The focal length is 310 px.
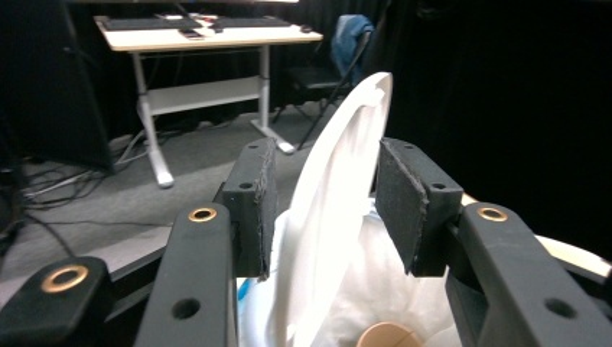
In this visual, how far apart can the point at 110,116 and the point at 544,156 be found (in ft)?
7.113

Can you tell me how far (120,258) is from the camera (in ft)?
4.205

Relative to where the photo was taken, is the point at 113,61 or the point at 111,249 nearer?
the point at 111,249

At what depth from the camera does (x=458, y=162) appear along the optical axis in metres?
1.425

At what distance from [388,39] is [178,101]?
1240 millimetres

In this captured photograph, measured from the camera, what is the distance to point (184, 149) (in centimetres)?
200.8

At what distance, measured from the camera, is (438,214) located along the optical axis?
3.29 inches

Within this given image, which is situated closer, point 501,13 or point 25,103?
point 501,13

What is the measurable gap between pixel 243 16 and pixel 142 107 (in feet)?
2.630

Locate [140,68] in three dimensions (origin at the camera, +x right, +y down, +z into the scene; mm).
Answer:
(-857, -544, 1612)

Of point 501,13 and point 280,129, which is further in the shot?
point 280,129

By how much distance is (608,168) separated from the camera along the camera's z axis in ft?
3.171

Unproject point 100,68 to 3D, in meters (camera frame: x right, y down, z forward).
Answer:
(-1.064, -0.543, 1.607)

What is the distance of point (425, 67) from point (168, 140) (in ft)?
5.286

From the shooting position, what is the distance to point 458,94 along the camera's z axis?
1370mm

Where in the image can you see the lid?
[339, 166]

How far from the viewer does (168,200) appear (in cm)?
159.6

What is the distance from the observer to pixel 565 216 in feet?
3.584
